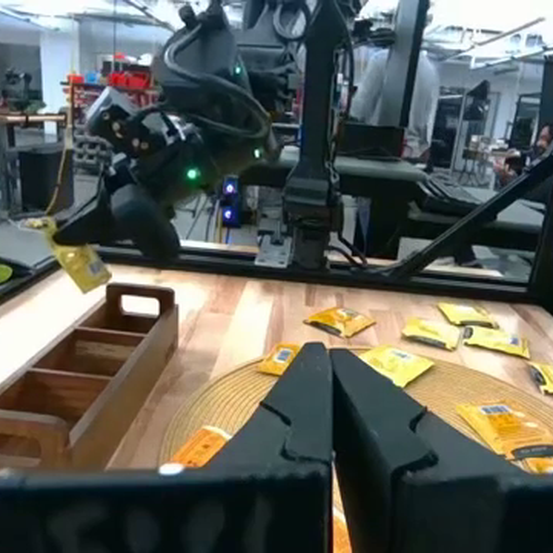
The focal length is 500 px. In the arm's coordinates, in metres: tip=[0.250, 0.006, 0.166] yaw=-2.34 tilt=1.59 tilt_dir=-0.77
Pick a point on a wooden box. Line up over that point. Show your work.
Wooden box: pixel (2, 429)
Spot straight below the gripper: below the picture
Gap right in the picture ≈ -0.174 m
Gap up in the picture ≈ 0.159 m
Picture right, in the arm's axes = (cos(yaw), sin(yaw)) = (cos(-2.34), sin(-2.34)) = (-0.696, -0.718)
Picture up, in the arm's axes = (-sin(yaw), cos(yaw)) = (0.718, -0.696)
Move = gap right · picture right + gap up · picture up = -0.174 · (-0.696, -0.718) + 0.159 · (0.718, -0.696) = (0.235, 0.014) m
New position = tip + move = (0.250, 0.006) + (0.235, 0.014) = (0.485, 0.020) m
Length of the move = √(0.235² + 0.014²) = 0.235 m
Lined up already (within 0.02 m)? 0.235 ≥ 0.02, so no
